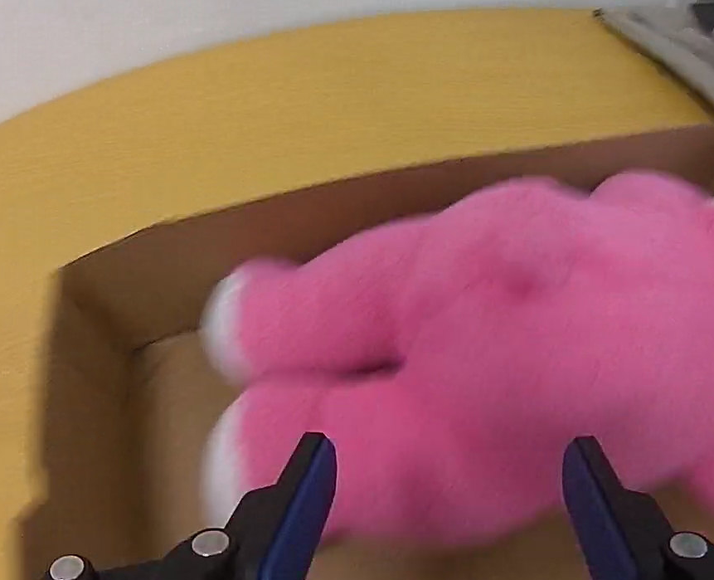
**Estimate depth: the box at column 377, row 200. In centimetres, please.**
23.2 cm

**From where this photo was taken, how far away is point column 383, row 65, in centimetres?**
46.6 cm

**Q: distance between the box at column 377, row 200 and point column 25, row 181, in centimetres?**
38.3 cm

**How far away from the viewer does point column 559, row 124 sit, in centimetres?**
38.8 cm

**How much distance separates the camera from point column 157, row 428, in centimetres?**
24.4 cm

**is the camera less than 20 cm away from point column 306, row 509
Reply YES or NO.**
YES

